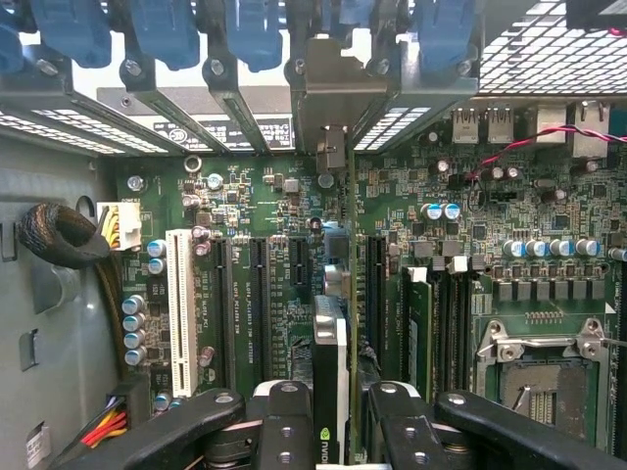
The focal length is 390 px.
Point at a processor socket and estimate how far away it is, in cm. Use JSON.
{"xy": [538, 363], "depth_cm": 21.3}
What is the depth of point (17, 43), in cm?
8.8
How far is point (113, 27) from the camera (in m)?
0.09
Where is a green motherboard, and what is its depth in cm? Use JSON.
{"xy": [265, 206], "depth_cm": 20.5}
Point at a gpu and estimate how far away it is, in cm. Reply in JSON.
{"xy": [331, 337], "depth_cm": 13.0}
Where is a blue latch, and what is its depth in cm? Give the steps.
Location: (245, 28)
Opposite edges: (227, 36), (280, 34)
Size in pixels = √((280 - 227)² + (36 - 34)²) = 53 px
Real size ≈ 1.1 cm
Depth = focal length × real size / size in pixels = 390 × 1.1 / 53 = 8.1 cm
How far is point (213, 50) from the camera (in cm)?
9.1
